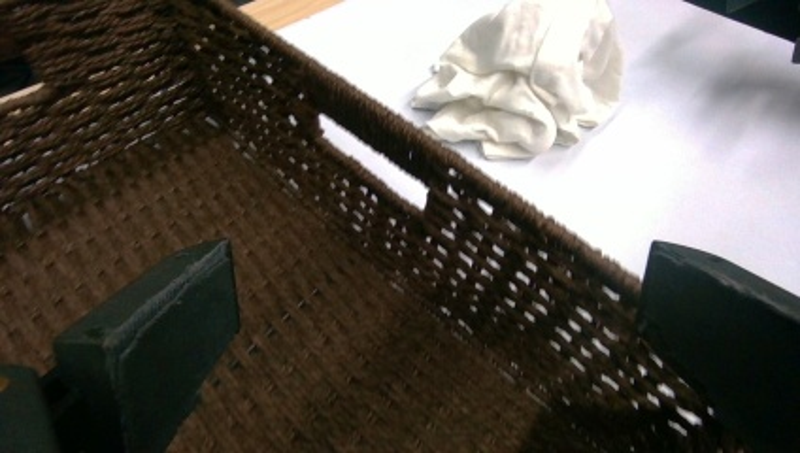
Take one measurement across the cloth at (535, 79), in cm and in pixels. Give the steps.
Physical size: about 17.8 cm
Edge pixels: (427, 79), (619, 79)
Size in the image = 619 - 427 = 192 px
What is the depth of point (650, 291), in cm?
8.4
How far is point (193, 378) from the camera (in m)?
0.071
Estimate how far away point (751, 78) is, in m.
0.445
